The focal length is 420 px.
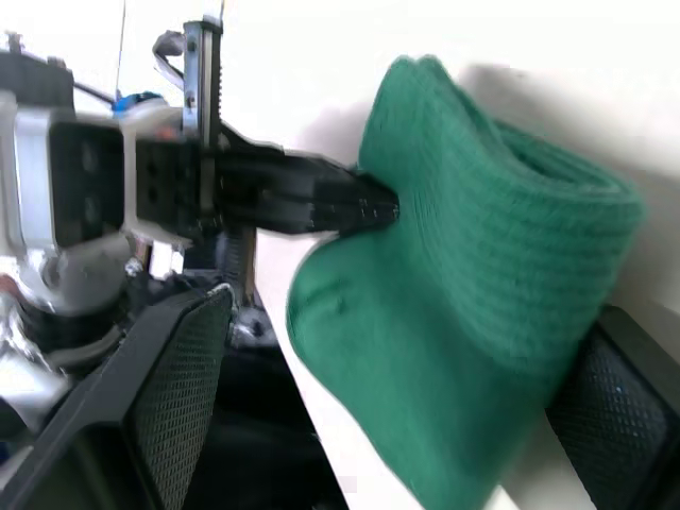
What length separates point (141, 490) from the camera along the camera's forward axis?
6.1 centimetres

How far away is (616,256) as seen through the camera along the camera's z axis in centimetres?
6.7

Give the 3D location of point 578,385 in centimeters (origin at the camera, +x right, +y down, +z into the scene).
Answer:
(4.1, 2.3, 7.0)

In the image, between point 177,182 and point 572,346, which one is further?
point 177,182

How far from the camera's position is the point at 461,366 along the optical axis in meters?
0.084

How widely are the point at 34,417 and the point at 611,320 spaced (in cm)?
31.8

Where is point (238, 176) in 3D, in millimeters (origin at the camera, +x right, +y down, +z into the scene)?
(-40, -30, 165)

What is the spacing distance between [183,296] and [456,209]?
58 millimetres

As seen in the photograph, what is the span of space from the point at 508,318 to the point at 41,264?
0.246 m

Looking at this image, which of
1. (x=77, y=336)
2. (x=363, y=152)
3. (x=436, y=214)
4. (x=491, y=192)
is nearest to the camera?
(x=491, y=192)

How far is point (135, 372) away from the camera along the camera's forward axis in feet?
0.204

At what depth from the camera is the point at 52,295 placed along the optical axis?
243mm

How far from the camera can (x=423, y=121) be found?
0.337 ft

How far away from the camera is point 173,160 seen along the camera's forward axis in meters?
0.155

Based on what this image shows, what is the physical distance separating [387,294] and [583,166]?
61 mm

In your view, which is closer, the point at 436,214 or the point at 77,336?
the point at 436,214

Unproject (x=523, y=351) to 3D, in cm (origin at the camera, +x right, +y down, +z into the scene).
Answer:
(3.3, 1.8, 7.4)

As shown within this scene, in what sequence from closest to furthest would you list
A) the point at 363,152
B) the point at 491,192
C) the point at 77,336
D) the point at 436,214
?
the point at 491,192 → the point at 436,214 → the point at 363,152 → the point at 77,336

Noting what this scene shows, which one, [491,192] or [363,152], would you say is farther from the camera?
[363,152]

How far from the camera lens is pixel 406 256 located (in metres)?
0.123

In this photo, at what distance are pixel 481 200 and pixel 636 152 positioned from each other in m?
0.036

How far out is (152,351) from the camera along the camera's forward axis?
6.6 centimetres
